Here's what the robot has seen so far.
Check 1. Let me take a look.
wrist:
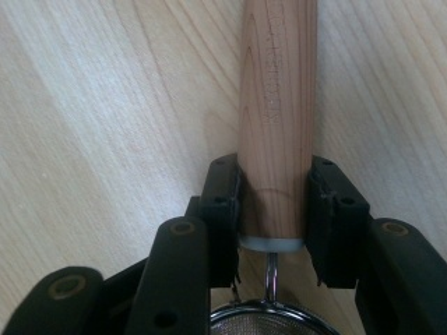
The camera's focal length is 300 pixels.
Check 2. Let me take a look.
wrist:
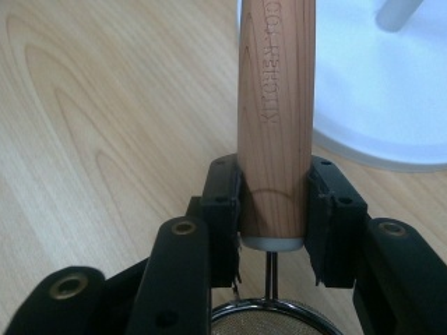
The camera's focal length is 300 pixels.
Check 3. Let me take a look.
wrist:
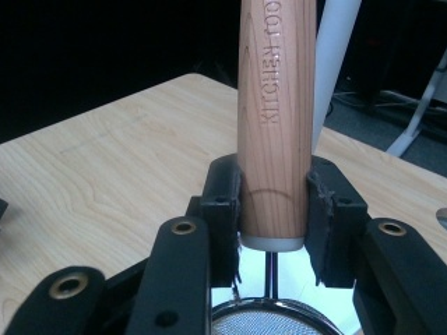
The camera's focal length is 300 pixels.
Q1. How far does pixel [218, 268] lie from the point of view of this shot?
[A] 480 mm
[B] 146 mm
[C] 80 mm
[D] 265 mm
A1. [C]

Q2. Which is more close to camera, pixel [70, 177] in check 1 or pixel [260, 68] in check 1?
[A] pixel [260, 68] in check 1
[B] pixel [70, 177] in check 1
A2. [A]

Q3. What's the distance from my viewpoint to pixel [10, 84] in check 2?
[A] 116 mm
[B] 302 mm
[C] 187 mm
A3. [C]

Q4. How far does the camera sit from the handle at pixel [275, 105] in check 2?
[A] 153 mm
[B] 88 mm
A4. [B]

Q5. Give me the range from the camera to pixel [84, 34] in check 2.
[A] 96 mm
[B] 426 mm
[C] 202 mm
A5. [C]

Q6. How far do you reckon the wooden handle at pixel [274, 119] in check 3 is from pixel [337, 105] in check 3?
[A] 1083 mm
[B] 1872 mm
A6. [B]

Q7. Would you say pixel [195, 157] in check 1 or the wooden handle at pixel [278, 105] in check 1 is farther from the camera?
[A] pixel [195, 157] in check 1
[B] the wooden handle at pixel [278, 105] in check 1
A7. [A]

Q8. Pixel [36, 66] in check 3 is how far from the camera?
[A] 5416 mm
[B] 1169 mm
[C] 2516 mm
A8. [B]

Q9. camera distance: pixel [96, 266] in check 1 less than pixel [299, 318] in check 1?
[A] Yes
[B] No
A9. [B]

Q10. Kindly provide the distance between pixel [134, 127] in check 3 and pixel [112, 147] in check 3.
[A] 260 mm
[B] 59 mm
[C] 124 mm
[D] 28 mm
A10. [B]

